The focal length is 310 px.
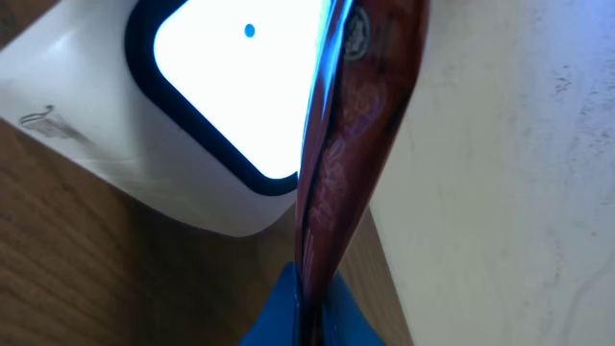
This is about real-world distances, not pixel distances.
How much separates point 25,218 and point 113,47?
8.8cm

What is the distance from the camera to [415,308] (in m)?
0.395

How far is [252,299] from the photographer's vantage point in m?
0.206

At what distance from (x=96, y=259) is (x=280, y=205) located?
8.6cm

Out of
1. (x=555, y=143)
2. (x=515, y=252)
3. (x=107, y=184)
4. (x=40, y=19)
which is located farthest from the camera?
(x=515, y=252)

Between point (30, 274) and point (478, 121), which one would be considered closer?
point (30, 274)

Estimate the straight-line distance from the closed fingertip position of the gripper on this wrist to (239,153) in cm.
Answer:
4.6

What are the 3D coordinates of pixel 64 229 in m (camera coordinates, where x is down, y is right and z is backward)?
(0.023, -0.095, -0.123)

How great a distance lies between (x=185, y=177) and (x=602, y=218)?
213 millimetres

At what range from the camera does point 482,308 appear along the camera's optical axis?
0.299 meters

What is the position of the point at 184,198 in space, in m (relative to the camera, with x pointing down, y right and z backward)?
(0.009, -0.041, -0.105)

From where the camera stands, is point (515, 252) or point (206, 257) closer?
point (206, 257)

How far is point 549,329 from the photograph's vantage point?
258mm

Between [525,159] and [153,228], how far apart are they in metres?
0.201

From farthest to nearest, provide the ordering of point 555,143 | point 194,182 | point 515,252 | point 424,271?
point 424,271 > point 515,252 > point 555,143 > point 194,182

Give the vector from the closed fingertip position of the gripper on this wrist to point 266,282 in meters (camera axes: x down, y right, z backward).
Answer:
(0.041, -0.026, -0.119)

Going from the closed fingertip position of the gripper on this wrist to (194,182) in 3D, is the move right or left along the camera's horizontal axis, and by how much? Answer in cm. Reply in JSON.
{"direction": "left", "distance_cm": 3.4}

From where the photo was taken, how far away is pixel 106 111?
0.073 meters

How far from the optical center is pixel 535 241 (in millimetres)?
206

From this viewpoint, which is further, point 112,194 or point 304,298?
point 112,194

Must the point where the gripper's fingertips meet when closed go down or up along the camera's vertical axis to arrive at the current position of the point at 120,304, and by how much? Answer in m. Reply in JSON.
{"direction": "down", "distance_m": 0.027}

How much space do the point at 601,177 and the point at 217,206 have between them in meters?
0.185

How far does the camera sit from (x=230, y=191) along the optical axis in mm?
104

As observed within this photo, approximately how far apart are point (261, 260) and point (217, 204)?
11.0 cm

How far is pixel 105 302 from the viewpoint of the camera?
0.139m

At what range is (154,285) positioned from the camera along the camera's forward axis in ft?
0.508

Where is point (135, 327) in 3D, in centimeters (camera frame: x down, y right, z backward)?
(7.6, -8.3, -15.1)
